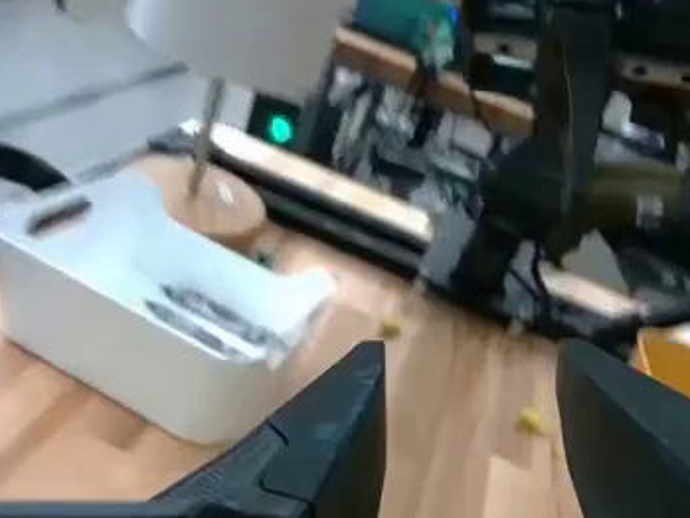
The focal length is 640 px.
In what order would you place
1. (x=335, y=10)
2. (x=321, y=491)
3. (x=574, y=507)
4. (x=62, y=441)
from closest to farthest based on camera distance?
(x=321, y=491), (x=62, y=441), (x=574, y=507), (x=335, y=10)

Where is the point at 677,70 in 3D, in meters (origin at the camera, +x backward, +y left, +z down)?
(-0.253, -0.139, -0.079)

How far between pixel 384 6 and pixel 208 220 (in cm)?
143.6

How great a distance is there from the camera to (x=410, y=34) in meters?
1.81

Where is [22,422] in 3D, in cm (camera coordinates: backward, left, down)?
(-40.0, 18.9, 9.7)

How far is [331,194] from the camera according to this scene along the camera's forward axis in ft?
2.56

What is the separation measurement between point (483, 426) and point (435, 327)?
0.418 ft

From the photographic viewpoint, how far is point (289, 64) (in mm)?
509

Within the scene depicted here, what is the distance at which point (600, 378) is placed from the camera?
0.277 ft

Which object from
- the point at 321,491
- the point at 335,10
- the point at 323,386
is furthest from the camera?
the point at 335,10

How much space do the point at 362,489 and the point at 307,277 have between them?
397 mm

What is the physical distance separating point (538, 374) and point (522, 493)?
0.16 metres

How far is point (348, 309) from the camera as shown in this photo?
0.60 metres

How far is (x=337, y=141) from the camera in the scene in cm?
252.2

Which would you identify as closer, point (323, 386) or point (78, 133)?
point (323, 386)

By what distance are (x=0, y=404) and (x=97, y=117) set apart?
272.1 cm

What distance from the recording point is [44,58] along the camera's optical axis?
325.6 centimetres

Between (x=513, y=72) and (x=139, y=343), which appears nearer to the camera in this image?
(x=513, y=72)

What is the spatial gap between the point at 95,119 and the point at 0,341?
2640 millimetres

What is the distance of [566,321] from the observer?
65.0cm

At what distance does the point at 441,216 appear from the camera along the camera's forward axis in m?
0.78

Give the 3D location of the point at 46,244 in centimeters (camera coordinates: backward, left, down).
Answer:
(-46.5, 20.3, -1.0)

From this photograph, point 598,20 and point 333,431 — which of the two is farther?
point 598,20
